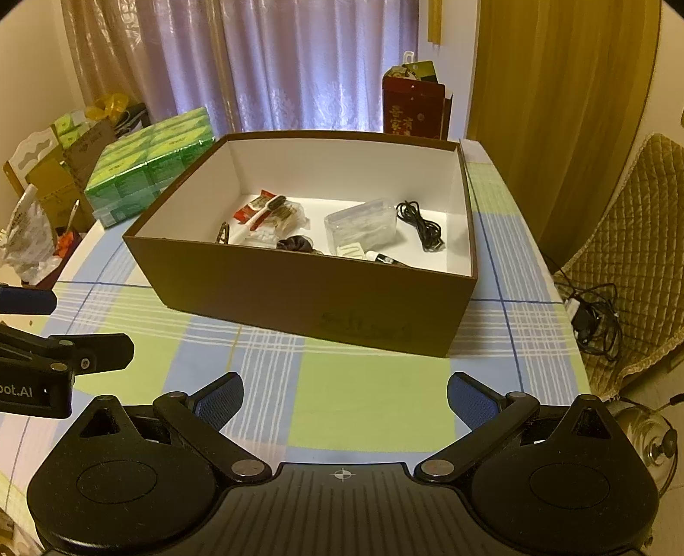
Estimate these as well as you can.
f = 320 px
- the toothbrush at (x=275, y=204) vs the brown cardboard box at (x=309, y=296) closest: brown cardboard box
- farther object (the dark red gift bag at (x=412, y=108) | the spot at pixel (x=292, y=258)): dark red gift bag at (x=412, y=108)
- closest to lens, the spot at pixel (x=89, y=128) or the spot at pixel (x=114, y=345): spot at pixel (x=114, y=345)
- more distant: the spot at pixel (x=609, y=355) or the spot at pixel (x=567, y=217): spot at pixel (x=567, y=217)
